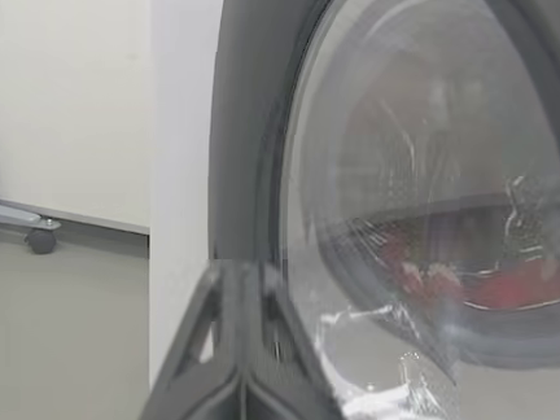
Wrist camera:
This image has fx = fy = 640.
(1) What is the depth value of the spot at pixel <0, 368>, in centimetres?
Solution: 88.5 centimetres.
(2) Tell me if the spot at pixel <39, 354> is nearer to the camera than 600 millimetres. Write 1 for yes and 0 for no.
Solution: 0
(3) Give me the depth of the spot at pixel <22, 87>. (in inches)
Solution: 43.4 inches.
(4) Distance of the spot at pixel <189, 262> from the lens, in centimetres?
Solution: 50.9 centimetres.
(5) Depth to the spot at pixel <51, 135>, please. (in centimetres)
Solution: 112.6 centimetres.
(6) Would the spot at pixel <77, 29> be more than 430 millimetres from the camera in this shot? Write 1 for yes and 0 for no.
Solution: 1
